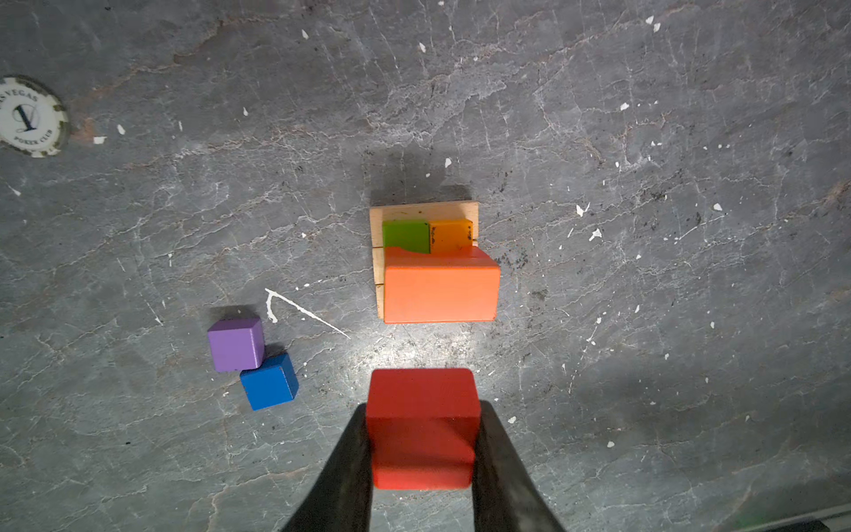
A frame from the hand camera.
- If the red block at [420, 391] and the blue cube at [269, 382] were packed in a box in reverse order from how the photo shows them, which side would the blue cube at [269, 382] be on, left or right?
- Right.
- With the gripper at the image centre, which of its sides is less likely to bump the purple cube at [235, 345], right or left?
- Right.
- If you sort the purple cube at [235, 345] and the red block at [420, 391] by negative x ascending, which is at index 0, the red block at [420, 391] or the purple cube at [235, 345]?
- The red block.
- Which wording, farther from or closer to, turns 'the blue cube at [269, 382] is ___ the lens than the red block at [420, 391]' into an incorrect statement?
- Closer to.
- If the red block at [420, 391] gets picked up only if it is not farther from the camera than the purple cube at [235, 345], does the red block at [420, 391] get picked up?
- Yes.
